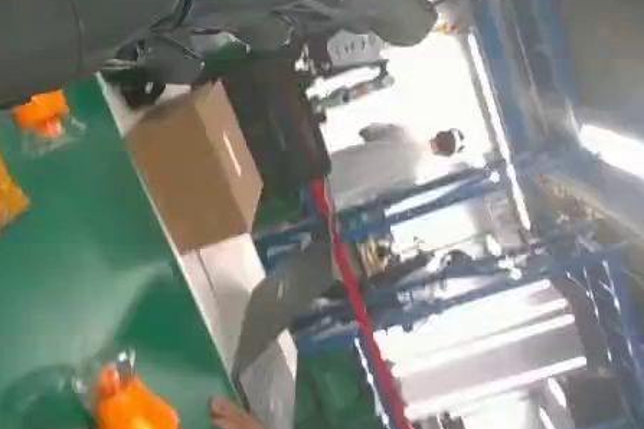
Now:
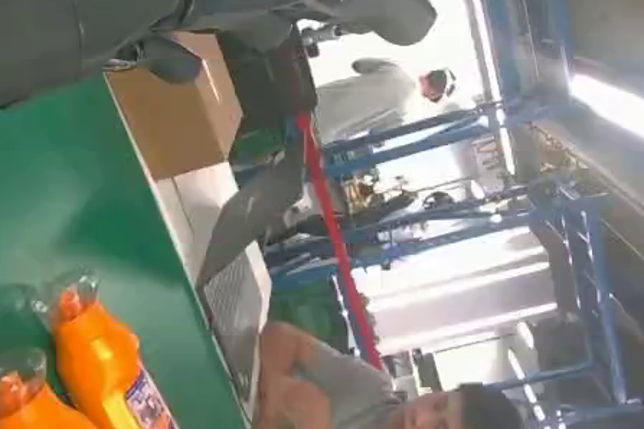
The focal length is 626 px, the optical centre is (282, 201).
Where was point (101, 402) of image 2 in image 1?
out of view
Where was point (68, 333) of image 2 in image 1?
[109, 410]
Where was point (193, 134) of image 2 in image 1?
[217, 207]
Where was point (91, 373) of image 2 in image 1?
out of view
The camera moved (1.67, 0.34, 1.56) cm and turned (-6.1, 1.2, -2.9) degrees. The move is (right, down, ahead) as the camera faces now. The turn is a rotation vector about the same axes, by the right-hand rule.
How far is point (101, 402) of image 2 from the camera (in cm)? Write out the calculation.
In image 1: out of view, so can't triangulate
Depth ~ 58.2 cm
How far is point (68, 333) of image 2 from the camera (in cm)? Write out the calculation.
In image 1: (109, 410)
Lens distortion: small
Corrected for the turn = (109, 410) rotated by (6.1, -1.2, 2.9) degrees = (91, 330)
Shift in x = 91 - 68 = 23 px
Pixels from centre = 91 - 282 = -191 px
Depth = (focal length * move right - pixels from centre * move ahead) / shift = (626 * 1.67 - (-191) * 1.56) / 23 = (1045.42 - (-297.96)) / 23 = 1343.38 / 23 = 58.4 cm
